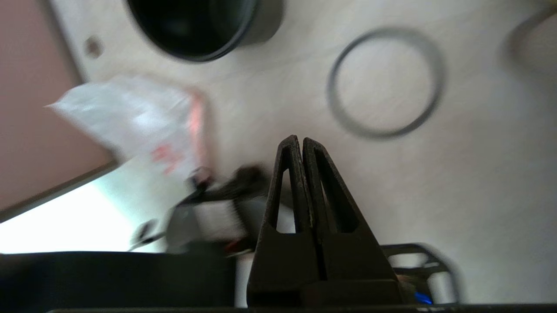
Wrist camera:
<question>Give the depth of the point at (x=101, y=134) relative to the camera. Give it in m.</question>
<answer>0.786 m.</answer>
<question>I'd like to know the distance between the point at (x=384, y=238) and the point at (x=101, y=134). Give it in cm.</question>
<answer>Approximately 85.7 cm.</answer>
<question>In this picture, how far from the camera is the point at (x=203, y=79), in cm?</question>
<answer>It's roughly 79.1 cm from the lens.</answer>
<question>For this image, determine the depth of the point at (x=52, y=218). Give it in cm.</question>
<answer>The camera is 94.6 cm from the point at (x=52, y=218).</answer>
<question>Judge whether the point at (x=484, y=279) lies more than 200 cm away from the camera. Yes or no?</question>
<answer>no</answer>
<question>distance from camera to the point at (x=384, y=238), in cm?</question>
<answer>I'd estimate 79.0 cm.</answer>
